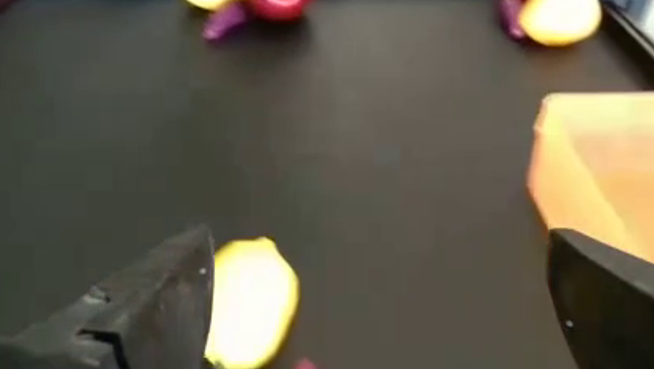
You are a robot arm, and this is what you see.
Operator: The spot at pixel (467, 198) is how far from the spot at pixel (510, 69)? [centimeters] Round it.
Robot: 19 cm
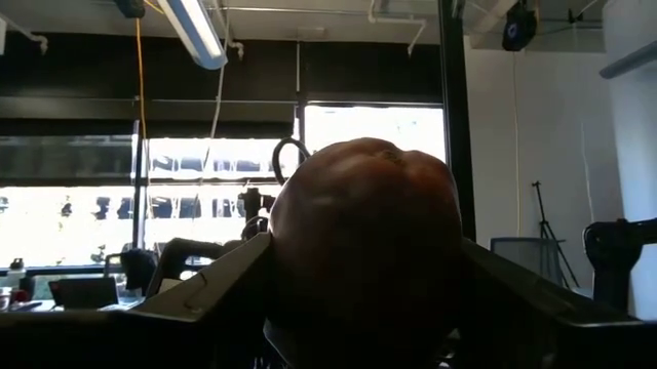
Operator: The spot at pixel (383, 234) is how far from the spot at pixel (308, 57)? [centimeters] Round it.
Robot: 348 cm
